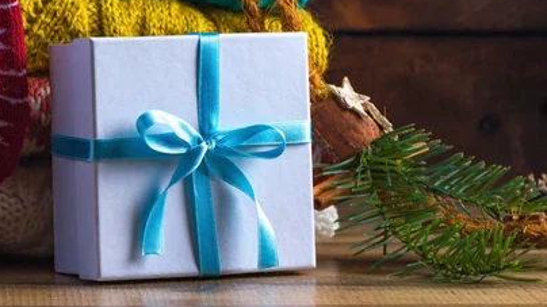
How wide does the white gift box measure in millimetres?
approx. 120 mm
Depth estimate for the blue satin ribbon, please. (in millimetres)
approx. 835 mm
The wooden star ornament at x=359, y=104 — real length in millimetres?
approx. 42 mm
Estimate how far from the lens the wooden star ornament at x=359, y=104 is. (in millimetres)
approx. 907 mm
